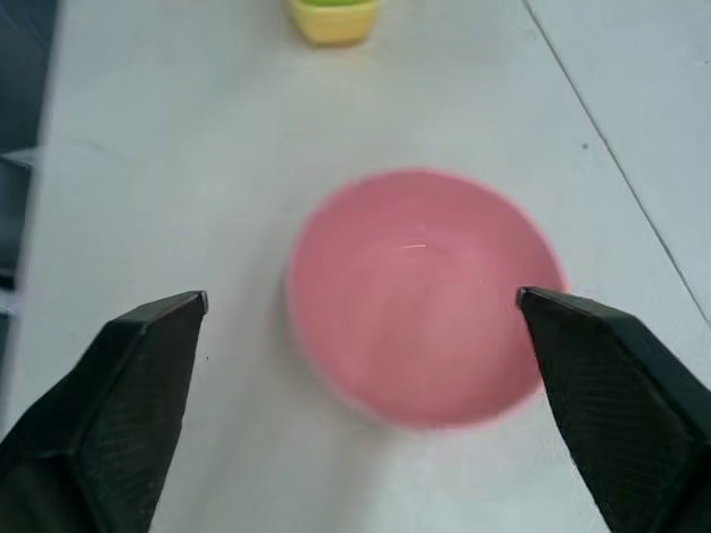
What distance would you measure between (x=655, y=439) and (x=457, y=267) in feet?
0.644

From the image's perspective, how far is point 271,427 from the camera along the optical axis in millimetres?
228

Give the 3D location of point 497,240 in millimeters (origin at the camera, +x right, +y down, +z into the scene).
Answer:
(79, -14, 250)

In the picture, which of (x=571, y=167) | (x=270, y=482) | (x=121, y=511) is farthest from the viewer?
(x=571, y=167)

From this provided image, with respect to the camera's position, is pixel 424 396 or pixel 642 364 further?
pixel 424 396

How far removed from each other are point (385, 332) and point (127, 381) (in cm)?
18.2

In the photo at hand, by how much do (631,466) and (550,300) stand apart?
0.035 meters

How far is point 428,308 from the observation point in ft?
0.812

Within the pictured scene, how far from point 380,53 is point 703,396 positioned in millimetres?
341

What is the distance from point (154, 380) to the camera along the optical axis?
74 mm

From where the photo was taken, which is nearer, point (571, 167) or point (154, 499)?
point (154, 499)

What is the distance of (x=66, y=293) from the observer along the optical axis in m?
0.248

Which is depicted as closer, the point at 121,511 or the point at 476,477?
the point at 121,511

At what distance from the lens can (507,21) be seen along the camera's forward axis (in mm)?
378

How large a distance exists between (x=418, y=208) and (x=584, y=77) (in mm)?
216

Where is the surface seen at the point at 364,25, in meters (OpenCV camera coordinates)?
(0.007, -0.180, 0.332)

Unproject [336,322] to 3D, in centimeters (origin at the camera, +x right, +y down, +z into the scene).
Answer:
(-1.0, 3.0, 23.9)

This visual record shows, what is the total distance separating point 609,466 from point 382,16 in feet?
1.228

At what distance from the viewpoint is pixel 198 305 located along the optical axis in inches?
3.91

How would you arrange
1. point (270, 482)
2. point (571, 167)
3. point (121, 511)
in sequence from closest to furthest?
point (121, 511) < point (270, 482) < point (571, 167)

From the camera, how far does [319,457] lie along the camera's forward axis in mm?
223

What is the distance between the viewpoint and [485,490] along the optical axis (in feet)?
0.723

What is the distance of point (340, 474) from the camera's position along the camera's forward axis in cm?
22.0
